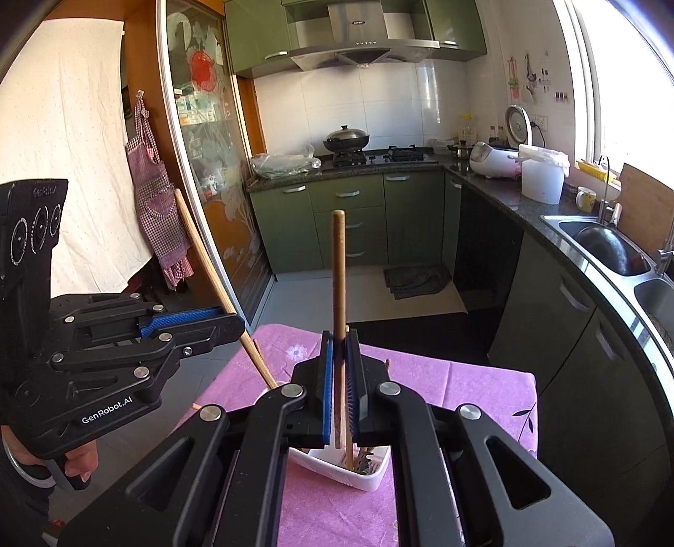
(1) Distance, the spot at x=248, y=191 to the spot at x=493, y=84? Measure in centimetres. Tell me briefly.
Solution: The straight-line distance between the spot at x=248, y=191 and the spot at x=493, y=84 is 185.7 centimetres.
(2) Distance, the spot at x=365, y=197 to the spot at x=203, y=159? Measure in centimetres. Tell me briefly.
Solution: The straight-line distance between the spot at x=365, y=197 and the spot at x=203, y=159 is 99.1 centimetres.
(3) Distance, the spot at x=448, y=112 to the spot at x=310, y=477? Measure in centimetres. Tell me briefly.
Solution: The straight-line distance between the spot at x=448, y=112 and the spot at x=310, y=477 is 229.9 centimetres.
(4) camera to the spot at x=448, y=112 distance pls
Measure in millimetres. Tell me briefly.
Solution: Seen from the camera, the spot at x=448, y=112 lies at a depth of 1632 millimetres.
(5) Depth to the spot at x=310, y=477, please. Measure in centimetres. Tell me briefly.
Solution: The spot at x=310, y=477 sits 28.9 centimetres from the camera.
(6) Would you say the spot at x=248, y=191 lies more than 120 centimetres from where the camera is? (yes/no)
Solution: yes
